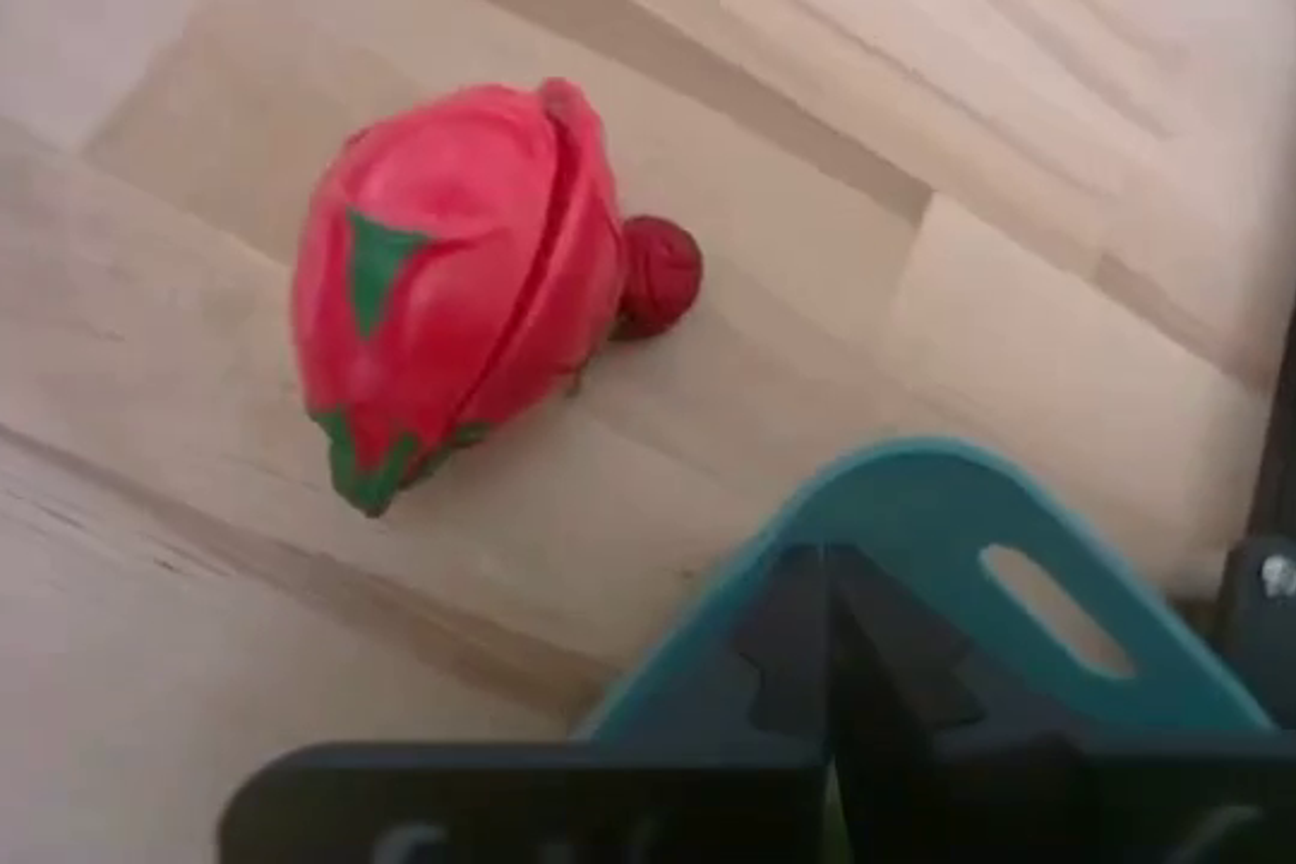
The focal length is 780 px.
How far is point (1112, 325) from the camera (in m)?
0.207
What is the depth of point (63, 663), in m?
0.126
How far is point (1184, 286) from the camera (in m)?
0.218
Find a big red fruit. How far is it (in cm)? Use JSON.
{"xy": [447, 253], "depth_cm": 11.2}
